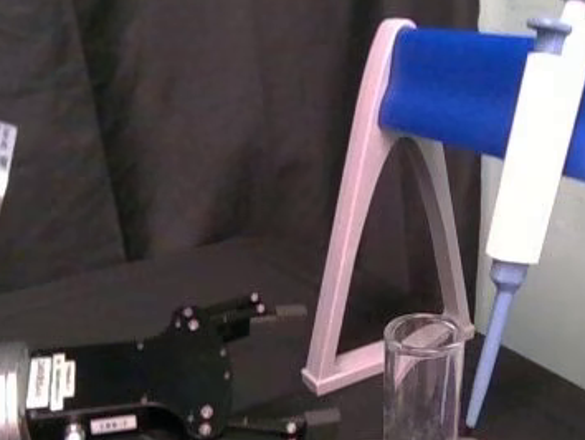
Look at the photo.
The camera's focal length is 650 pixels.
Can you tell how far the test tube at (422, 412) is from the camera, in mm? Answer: Around 134 millimeters
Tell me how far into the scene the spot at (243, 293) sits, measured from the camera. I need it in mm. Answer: Around 678 millimeters
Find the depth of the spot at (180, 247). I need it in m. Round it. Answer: Around 0.80 meters
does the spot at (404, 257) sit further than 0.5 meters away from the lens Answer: Yes
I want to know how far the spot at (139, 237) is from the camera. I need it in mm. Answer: Around 776 millimeters
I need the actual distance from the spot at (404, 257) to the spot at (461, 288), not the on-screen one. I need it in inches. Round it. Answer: Around 16 inches
